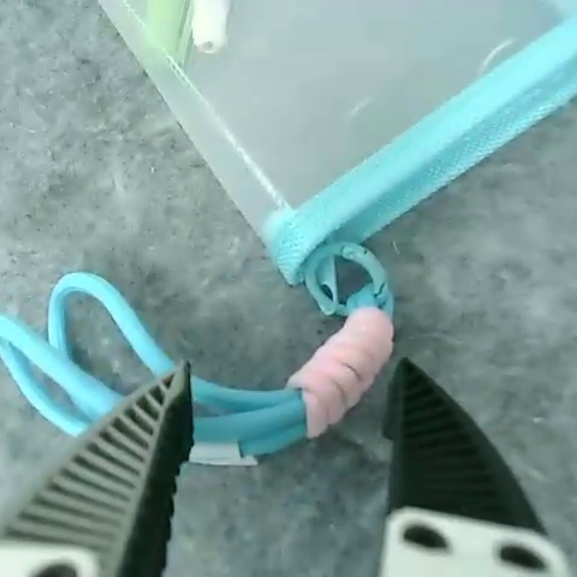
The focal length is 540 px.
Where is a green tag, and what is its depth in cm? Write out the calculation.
Pixel: (167, 24)
Endpoints: (150, 33), (190, 33)
Apparent span = 190 - 150 = 40 px
True span ~ 1.4 cm
Distance = focal length * true span / apparent span = 540 * 1.4 / 40 = 18.9 cm
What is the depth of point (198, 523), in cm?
14.6
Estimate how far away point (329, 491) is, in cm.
14.2
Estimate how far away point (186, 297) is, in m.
0.163
